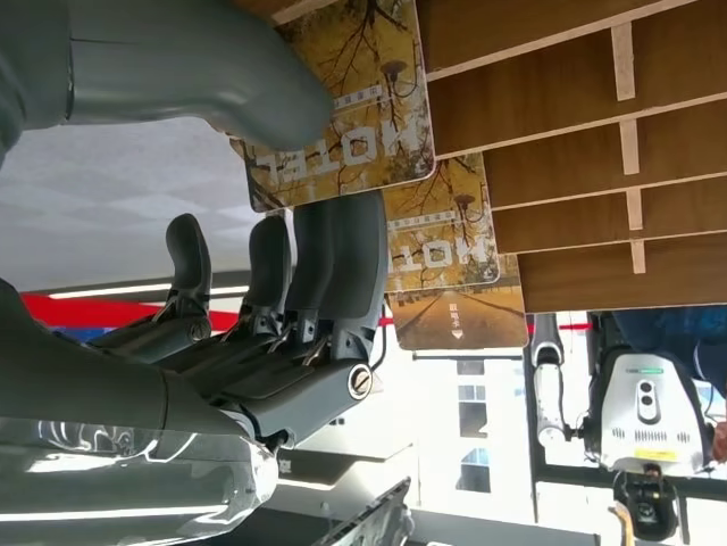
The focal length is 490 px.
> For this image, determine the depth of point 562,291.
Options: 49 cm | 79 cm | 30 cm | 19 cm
19 cm
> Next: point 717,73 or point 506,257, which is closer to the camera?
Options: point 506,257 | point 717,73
point 717,73
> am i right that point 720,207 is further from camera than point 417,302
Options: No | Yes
No
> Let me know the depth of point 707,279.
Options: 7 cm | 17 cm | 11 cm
17 cm
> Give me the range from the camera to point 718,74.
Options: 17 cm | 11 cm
11 cm
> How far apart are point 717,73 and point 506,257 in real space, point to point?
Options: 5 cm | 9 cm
9 cm
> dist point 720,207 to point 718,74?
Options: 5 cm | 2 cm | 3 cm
5 cm
